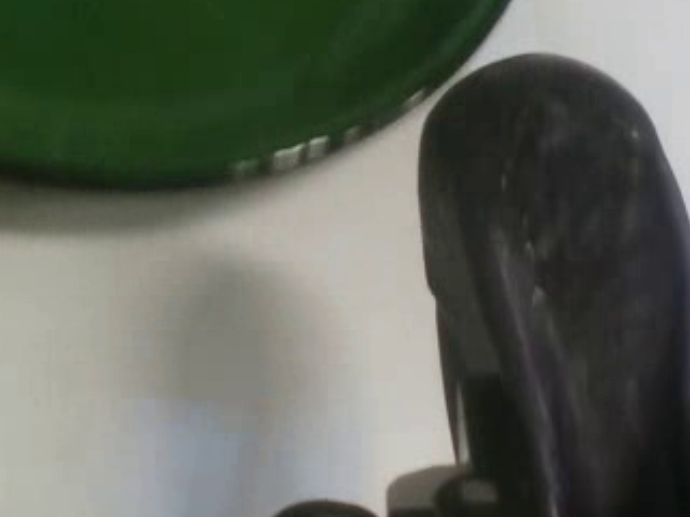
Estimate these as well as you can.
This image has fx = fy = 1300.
Q: Compute the depth of the surface at (322, 74) in camera coordinates.
A: approx. 32.4 cm
Q: In this picture, how far from the camera is the surface at (52, 149)?
A: approx. 27.9 cm
Q: From the camera, how far is the surface at (335, 85)?
A: approx. 31.8 cm
Q: distance camera the surface at (203, 42)
A: approx. 32.3 cm
Q: I want to know how far the surface at (164, 72) is from the camera.
A: approx. 31.7 cm
Q: I want to know how far the surface at (272, 360) is from the camera.
A: approx. 30.5 cm
